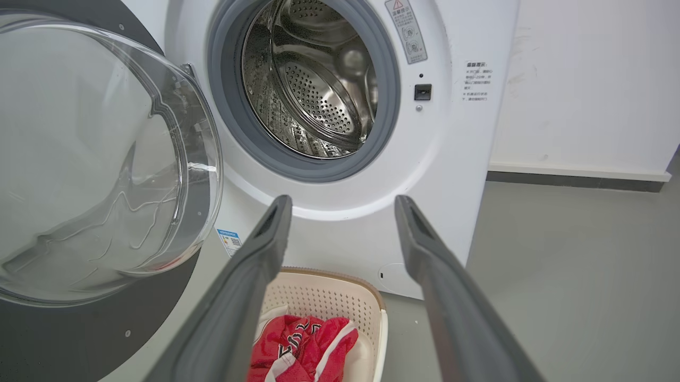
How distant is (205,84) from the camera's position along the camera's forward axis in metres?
0.48

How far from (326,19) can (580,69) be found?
2.398ft

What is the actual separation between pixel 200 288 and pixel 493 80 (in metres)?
0.79

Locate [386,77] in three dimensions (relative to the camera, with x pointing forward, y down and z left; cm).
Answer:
(37.0, -15.7, -6.8)

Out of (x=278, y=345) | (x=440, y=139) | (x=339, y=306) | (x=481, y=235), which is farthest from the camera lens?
(x=481, y=235)

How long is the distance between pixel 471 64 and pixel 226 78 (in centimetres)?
40.4

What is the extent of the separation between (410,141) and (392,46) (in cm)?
13.7

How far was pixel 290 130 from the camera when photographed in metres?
0.79

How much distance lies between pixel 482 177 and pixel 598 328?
46.5 centimetres

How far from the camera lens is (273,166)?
0.54m

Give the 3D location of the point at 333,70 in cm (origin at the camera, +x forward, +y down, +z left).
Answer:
(76.6, -34.4, 1.2)

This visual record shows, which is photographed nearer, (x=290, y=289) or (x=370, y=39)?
(x=370, y=39)

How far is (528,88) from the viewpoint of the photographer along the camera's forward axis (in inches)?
31.38

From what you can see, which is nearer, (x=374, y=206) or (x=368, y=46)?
(x=368, y=46)

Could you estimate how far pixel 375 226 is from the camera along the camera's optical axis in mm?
510

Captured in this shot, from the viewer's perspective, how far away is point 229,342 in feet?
0.20

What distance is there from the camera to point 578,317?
540 mm

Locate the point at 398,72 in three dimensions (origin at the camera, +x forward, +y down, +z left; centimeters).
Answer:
(36.8, -16.4, -8.4)

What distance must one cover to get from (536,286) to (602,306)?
127 millimetres

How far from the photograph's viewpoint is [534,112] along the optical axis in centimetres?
82.8

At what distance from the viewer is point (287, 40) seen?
0.76 m

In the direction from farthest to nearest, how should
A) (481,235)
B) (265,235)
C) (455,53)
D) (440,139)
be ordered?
(481,235), (440,139), (455,53), (265,235)

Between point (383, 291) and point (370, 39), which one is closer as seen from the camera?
point (370, 39)
